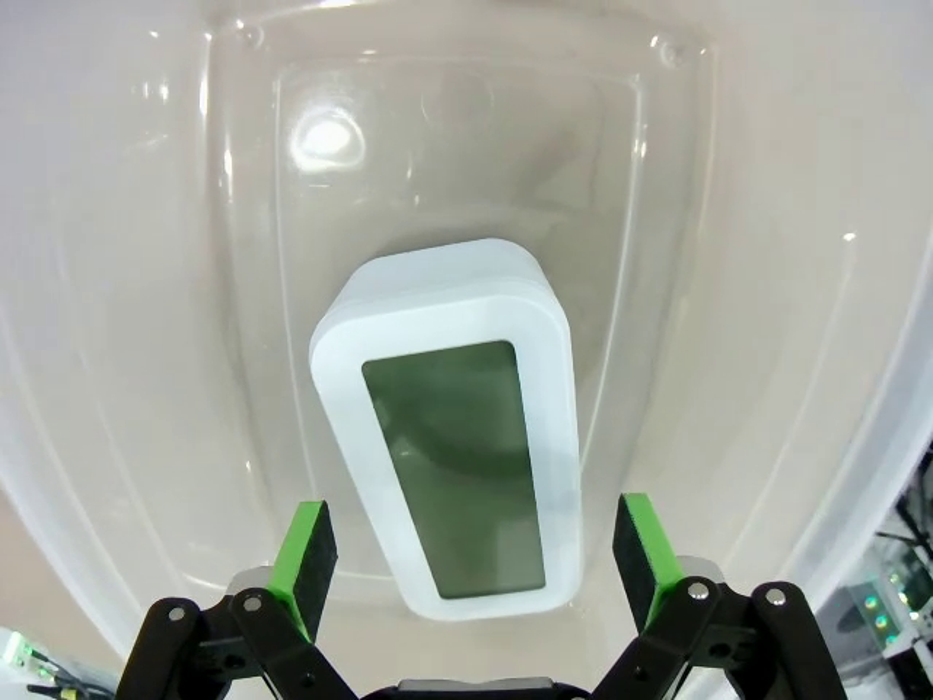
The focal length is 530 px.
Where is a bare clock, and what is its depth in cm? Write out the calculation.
Position in the image: (449, 430)
Endpoints: (342, 453), (575, 414)
Size in the image = √((575 − 342)² + (453 − 414)²) = 236 px
Real size ≈ 6.8 cm
Distance from the camera = focal length × real size / size in the image = 530 × 6.8 / 236 = 15.3 cm
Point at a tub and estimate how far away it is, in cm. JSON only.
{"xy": [758, 438], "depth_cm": 19.8}
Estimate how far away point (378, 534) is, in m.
0.169
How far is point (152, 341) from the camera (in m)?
0.187
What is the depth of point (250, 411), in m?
0.204
